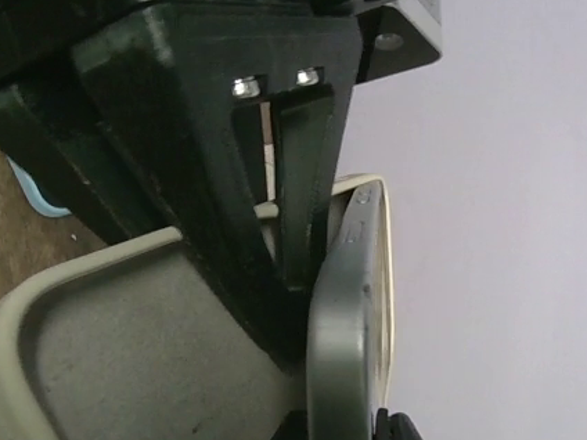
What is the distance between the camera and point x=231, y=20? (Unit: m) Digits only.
0.09
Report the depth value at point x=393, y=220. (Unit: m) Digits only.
0.59
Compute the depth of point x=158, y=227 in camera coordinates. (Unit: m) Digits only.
0.12
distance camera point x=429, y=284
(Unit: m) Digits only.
0.56
